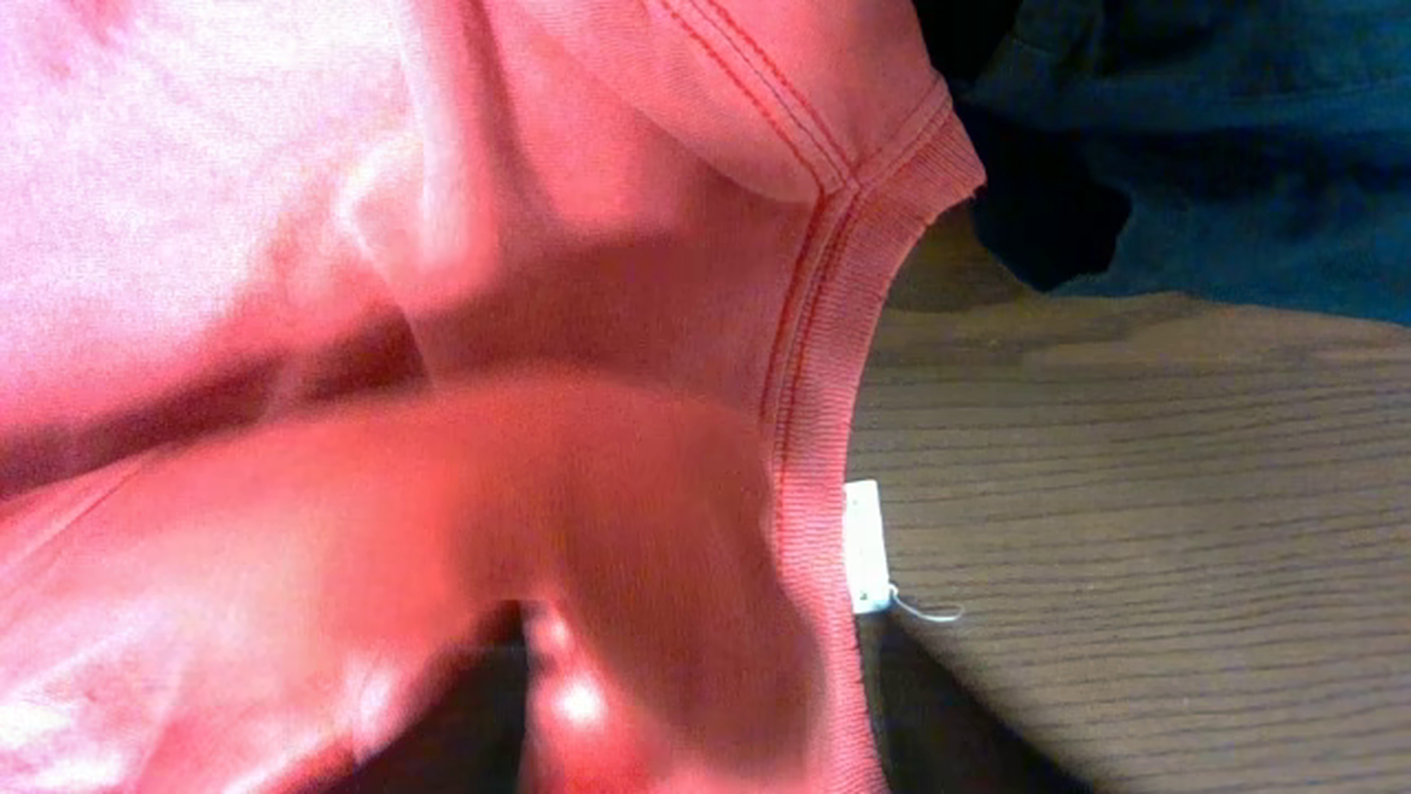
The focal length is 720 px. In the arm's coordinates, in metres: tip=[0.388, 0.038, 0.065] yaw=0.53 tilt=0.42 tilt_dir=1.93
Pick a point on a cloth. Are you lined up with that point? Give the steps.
Cloth: pixel (360, 199)
Going straight down, the gripper lands at: (678, 550)
Gap right in the image: about -0.072 m
Gap up in the image: about 0.077 m
Image right, in the arm's axes = (cos(yaw), sin(yaw)) = (cos(0.53), sin(0.53)) = (0.863, 0.506)
Image up, in the arm's axes = (-sin(yaw), cos(yaw)) = (-0.506, 0.863)
Move = gap right * image right + gap up * image up = -0.072 * (0.863, 0.506) + 0.077 * (-0.506, 0.863) = (-0.101, 0.030) m
Goal = tip + move = (0.388, 0.038) + (-0.101, 0.030) = (0.287, 0.068) m
Distance to move = sqrt((-0.101)^2 + 0.030^2) = 0.105 m
Lined up (within 0.02 m)? 0.105 >= 0.02, so no
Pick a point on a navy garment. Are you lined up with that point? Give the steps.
Navy garment: pixel (1187, 124)
Going straight down, the gripper lands at: (678, 550)
Gap right in the image: about 0.101 m
Gap up in the image: about 0.089 m
Image right, in the arm's axes = (cos(yaw), sin(yaw)) = (cos(0.53), sin(0.53)) = (0.863, 0.506)
Image up, in the arm's axes = (-sin(yaw), cos(yaw)) = (-0.506, 0.863)
Move = gap right * image right + gap up * image up = 0.101 * (0.863, 0.506) + 0.089 * (-0.506, 0.863) = (0.042, 0.128) m
Goal = tip + move = (0.388, 0.038) + (0.042, 0.128) = (0.430, 0.166) m
Distance to move = sqrt(0.042^2 + 0.128^2) = 0.135 m
Lined up (within 0.02 m)? 0.135 >= 0.02, so no
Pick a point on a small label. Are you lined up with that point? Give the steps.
Small label: pixel (865, 550)
Going straight down, the gripper lands at: (678, 550)
Gap right in the image: about 0.046 m
Gap up in the image: about -0.005 m
Image right, in the arm's axes = (cos(yaw), sin(yaw)) = (cos(0.53), sin(0.53)) = (0.863, 0.506)
Image up, in the arm's axes = (-sin(yaw), cos(yaw)) = (-0.506, 0.863)
Move = gap right * image right + gap up * image up = 0.046 * (0.863, 0.506) + (-0.005) * (-0.506, 0.863) = (0.042, 0.019) m
Goal = tip + move = (0.388, 0.038) + (0.042, 0.019) = (0.430, 0.057) m
Distance to move = sqrt(0.042^2 + 0.019^2) = 0.046 m
Lined up (within 0.02 m)? 0.046 >= 0.02, so no
